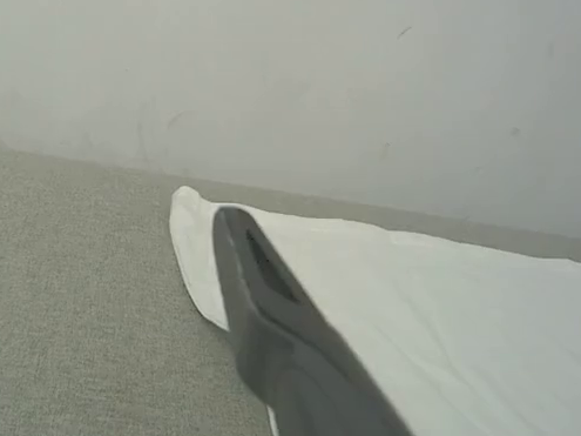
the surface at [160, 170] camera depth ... 64.6 cm
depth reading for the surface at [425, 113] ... 65.9 cm
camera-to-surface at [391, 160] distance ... 68.7 cm
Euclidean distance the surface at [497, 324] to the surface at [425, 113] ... 31.1 cm
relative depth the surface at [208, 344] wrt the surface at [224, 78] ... -27.7 cm
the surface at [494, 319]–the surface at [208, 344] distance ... 18.6 cm
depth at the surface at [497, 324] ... 40.1 cm
